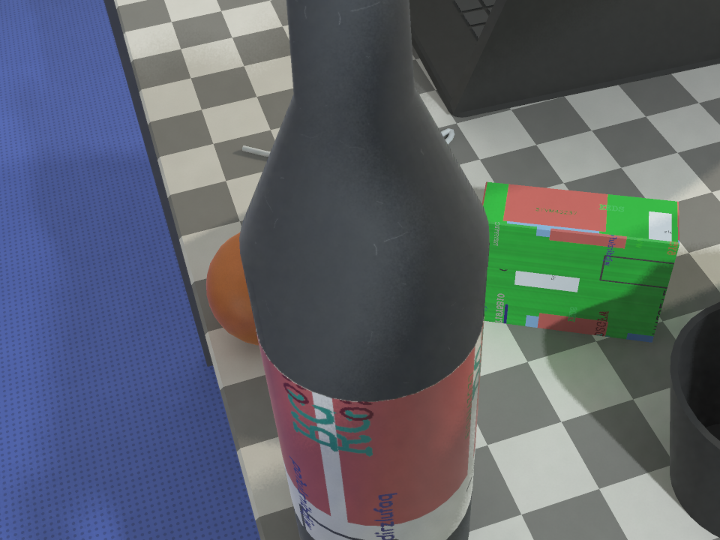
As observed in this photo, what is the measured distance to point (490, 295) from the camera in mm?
484

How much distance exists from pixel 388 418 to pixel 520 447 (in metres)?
0.170

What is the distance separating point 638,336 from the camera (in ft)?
1.582

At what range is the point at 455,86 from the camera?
620 millimetres

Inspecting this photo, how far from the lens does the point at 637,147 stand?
1.930ft

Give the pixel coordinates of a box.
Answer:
(578, 259)

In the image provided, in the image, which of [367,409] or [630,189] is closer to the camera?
[367,409]

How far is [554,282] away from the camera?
1.530 feet

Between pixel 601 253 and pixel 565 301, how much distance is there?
0.039m

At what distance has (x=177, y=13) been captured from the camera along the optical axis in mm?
721

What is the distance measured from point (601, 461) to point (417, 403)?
0.181 metres

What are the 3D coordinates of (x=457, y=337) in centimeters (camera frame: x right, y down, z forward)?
(2.9, 2.0, 28.3)

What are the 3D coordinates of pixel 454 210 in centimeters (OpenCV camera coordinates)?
(2.6, -1.7, 26.3)

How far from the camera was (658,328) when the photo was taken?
491 millimetres

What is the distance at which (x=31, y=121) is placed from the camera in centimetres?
179.4

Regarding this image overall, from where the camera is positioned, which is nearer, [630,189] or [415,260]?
[415,260]

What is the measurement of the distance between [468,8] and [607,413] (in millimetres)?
344

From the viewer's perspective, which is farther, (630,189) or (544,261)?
(630,189)
